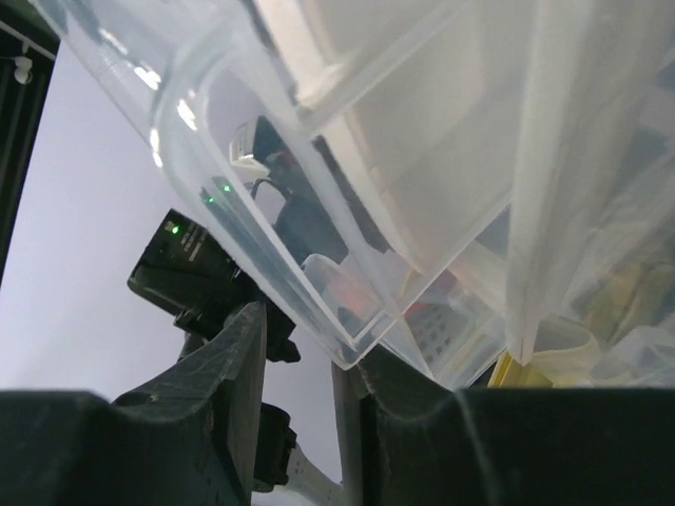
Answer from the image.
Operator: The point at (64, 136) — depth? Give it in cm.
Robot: 89.3 centimeters
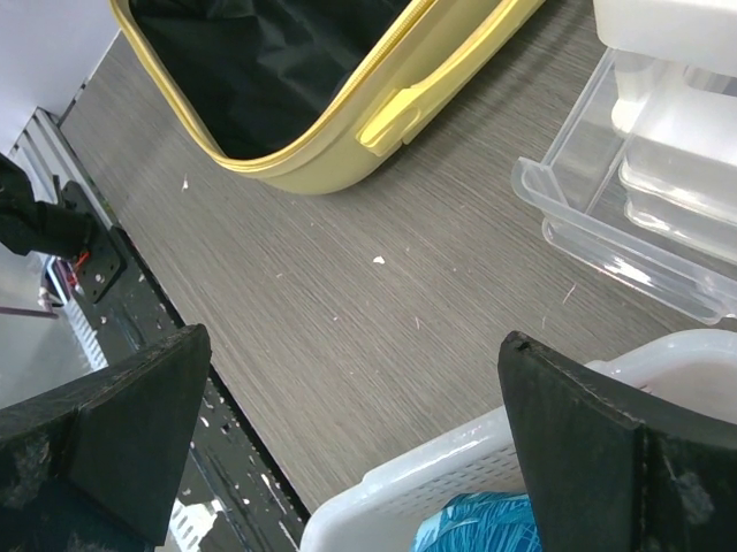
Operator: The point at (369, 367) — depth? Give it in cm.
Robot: 40.6 centimeters
